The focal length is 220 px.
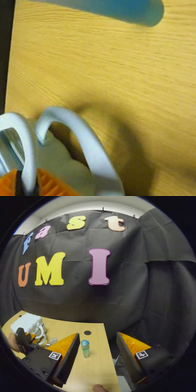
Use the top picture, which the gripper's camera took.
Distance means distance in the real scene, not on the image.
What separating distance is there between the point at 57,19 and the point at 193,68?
22.5 centimetres

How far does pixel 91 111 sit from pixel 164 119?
0.10 meters

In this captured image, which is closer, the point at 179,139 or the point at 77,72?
the point at 179,139

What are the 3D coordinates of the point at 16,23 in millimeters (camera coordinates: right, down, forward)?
(-172, -188, 416)

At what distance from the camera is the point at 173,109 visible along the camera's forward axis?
18.2 cm

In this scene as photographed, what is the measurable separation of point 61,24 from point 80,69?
0.09 metres

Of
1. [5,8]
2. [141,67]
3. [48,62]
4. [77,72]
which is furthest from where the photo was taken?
[5,8]

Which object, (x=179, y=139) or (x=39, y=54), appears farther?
(x=39, y=54)

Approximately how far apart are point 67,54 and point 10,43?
230 millimetres

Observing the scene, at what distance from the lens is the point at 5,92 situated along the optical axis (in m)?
0.47

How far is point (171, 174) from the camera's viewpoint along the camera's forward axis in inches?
7.10

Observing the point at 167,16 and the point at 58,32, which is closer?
the point at 167,16

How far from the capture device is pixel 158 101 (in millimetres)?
193

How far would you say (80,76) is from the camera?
0.901 ft

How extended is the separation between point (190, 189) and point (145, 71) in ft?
0.43

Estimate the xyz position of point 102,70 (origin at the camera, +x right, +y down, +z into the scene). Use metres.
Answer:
(0.006, -0.035, 0.245)

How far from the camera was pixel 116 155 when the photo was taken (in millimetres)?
231

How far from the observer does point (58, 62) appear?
30.7 centimetres

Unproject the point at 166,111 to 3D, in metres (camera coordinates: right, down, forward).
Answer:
(0.063, 0.014, 0.187)

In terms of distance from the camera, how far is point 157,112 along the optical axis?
0.19m

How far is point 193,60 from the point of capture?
0.544 feet

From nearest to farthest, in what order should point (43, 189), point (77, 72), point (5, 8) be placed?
point (43, 189) < point (77, 72) < point (5, 8)

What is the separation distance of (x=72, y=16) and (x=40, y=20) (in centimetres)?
9.8
